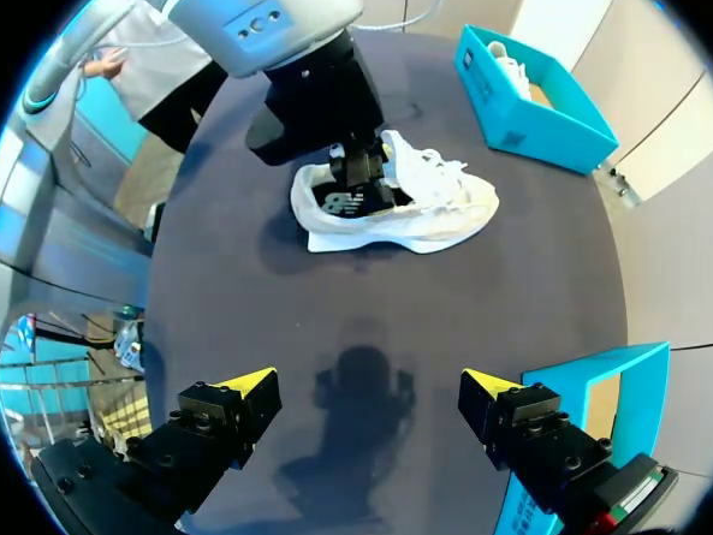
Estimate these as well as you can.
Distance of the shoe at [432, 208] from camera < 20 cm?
no
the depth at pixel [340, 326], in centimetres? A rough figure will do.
Depth: 33 cm.
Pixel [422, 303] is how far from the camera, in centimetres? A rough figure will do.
33 cm, roughly.
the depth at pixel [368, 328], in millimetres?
Looks like 328 mm.
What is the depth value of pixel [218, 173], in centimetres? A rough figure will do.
Close to 41 cm.
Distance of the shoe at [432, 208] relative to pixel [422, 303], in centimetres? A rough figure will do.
Just about 13 cm.
